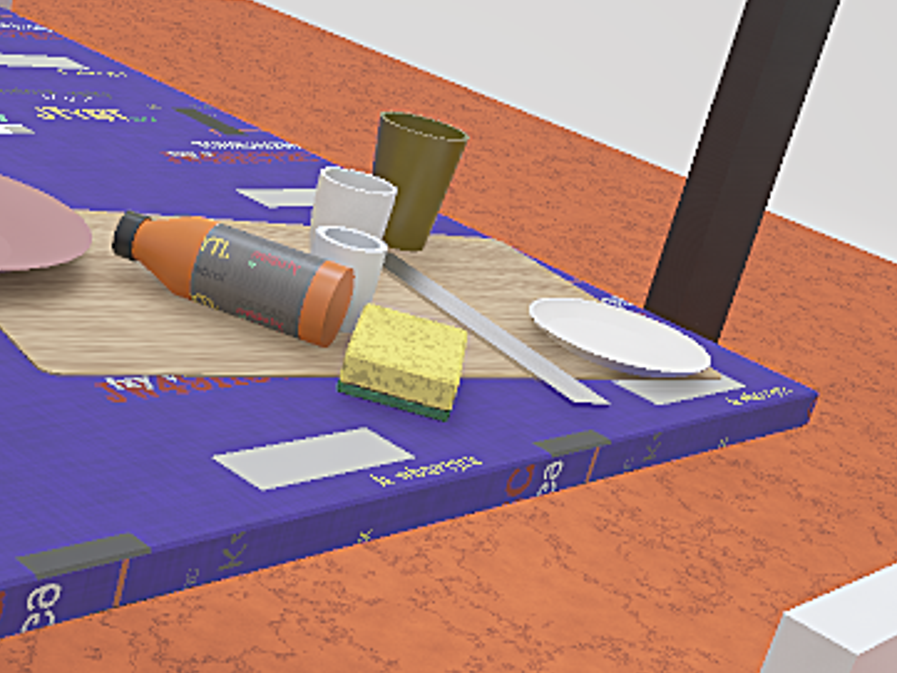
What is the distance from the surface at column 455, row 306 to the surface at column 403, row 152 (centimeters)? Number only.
14.7
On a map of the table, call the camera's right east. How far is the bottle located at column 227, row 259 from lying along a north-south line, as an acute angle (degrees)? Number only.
80
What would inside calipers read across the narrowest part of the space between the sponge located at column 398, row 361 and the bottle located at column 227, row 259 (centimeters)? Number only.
0.9
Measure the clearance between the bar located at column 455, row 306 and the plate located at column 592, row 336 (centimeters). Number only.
2.3
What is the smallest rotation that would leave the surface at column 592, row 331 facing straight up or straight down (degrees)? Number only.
1
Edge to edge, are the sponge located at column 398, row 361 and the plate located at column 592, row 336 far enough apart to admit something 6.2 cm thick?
yes
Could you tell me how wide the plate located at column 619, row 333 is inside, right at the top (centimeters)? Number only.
12.5
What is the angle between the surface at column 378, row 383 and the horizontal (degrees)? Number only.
89
